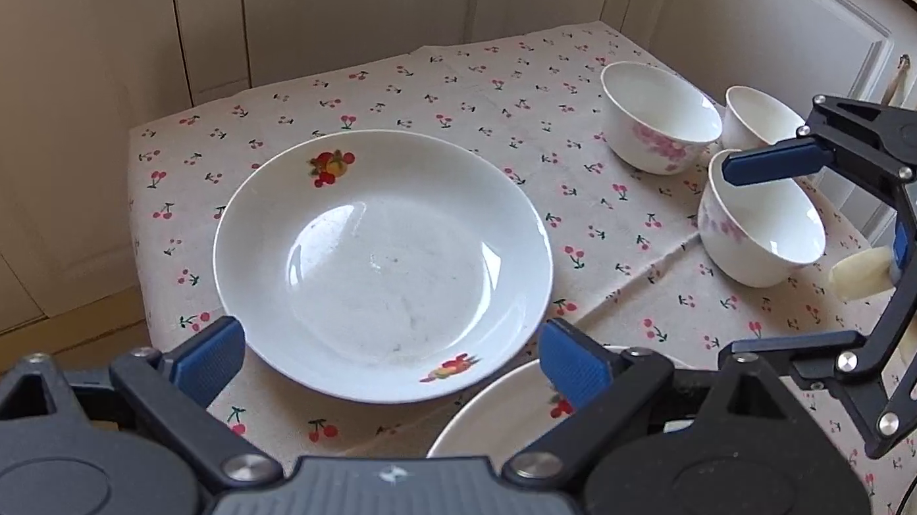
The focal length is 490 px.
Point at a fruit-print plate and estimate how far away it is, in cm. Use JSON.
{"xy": [385, 268], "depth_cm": 28.0}
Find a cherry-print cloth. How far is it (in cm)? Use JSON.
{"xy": [637, 277], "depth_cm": 27.7}
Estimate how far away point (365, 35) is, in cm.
69.9
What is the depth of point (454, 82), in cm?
42.4
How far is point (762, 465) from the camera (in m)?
0.045
